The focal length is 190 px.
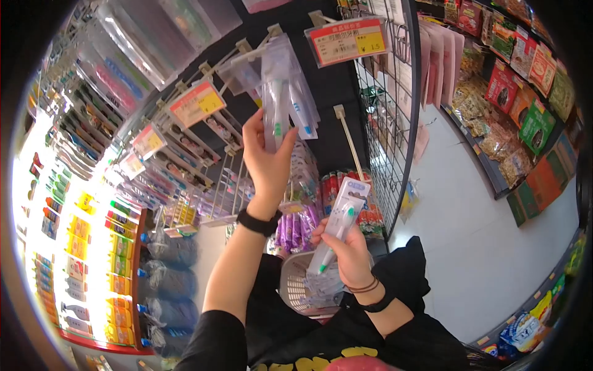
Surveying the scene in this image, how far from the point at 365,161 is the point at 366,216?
0.271m

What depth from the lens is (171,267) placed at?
1006 mm

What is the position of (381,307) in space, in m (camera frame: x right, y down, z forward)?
(0.144, 0.220, 0.269)

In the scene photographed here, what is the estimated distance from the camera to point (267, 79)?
228 mm

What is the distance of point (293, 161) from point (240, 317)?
0.398 metres

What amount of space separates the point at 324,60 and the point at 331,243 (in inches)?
9.65

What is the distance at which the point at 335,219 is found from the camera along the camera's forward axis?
0.288 m

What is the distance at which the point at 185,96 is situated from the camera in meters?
0.170

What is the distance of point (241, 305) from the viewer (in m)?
0.258

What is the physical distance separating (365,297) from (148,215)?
176.3 centimetres

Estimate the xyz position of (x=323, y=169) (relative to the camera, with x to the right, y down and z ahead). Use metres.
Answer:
(0.100, -0.072, 0.886)

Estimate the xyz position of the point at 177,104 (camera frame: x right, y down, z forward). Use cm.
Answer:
(-15.1, -9.7, 17.8)

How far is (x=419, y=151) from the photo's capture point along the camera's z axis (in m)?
0.362

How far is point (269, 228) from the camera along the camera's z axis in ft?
0.992

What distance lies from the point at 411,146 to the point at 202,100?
0.317 m

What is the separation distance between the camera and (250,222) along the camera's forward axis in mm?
278

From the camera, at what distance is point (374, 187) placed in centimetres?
77.2
